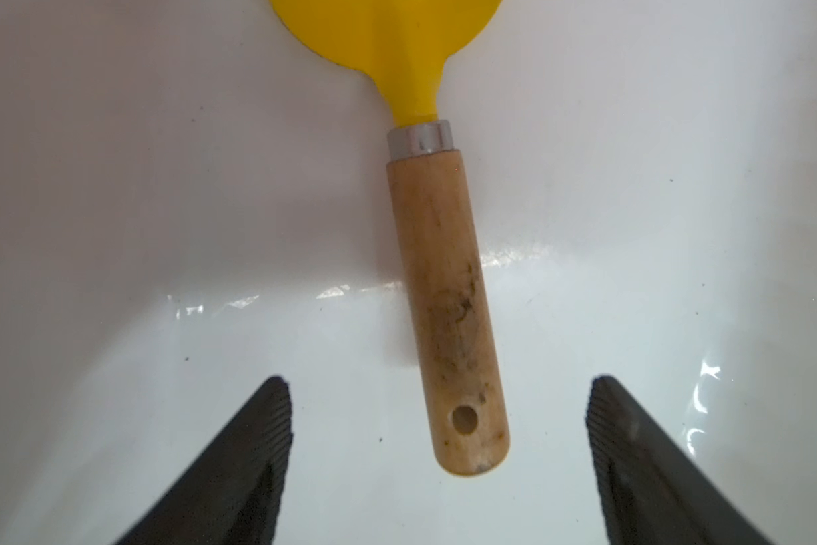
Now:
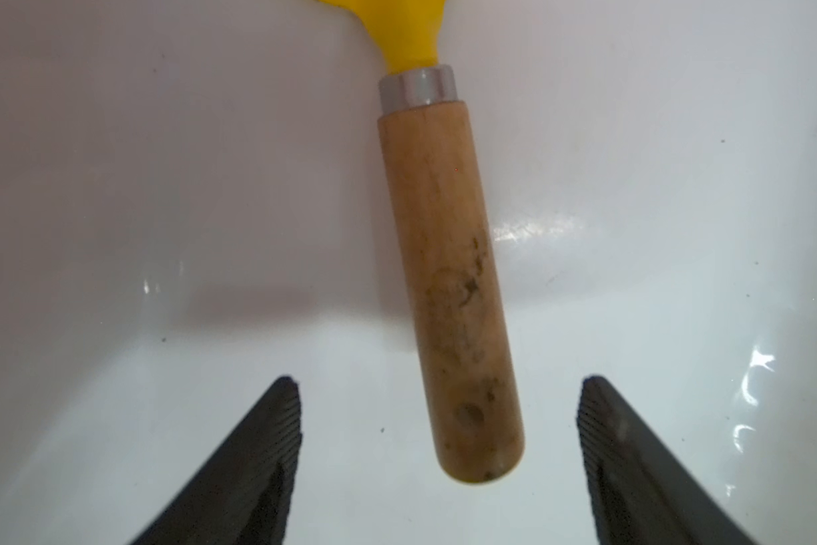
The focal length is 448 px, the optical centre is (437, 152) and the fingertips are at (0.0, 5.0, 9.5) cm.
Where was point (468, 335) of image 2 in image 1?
[463, 346]
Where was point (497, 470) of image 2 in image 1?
[487, 463]
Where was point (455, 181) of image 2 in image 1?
[453, 216]
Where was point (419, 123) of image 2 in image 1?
[423, 168]
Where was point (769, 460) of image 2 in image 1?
[719, 462]
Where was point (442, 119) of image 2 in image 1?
[442, 165]
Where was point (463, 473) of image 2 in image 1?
[458, 467]
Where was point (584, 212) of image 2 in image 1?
[557, 241]
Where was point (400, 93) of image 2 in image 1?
[406, 143]
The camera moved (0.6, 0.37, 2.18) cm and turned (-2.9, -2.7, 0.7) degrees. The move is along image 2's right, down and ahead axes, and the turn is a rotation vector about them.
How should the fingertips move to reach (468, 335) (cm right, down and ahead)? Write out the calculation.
Match in image 1: (463, 346)
Lens distortion: small, but non-square pixels can throw off triangulation
Depth by eye ≈ 9.9 cm
Right of the camera ≈ 0.7 cm
Down from the camera ≈ 3.8 cm
Offset = (right, down, depth) − fingertips = (0.7, 3.8, 9.9) − (0.0, 5.0, 9.5) = (0.7, -1.2, 0.4) cm
If I closed now, would that point be between the fingertips? maybe
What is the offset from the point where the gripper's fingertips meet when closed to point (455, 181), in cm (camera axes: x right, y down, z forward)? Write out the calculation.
Match in image 1: (453, 216)
Lens distortion: small
Corrected for the turn = (453, 216) rotated by (2.9, 2.7, -0.7) degrees = (475, 193)
Shift in x = 475 − 455 = 20 px
Pixels from centre = 475 − 437 = 38 px
Depth = (focal length × move right − pixels from centre × move ahead) / shift = (448 × 0.6 − 38 × 2.18) / 20 = (268.8 − 82.84) / 20 = 185.96 / 20 = 9.3 cm
Right of the camera = (x − centre x) × depth / focal length = (455 − 437) × 9.3 / 448 = 0.4 cm
Down from the camera = (y − centre y) × depth / focal length = (181 − 152) × 9.3 / 448 = 0.6 cm
Offset = (right, down, depth) − fingertips = (0.4, 0.6, 9.3) − (0.0, 5.0, 9.5) = (0.4, -4.4, -0.2) cm
If I closed now, would that point be between the fingertips? no
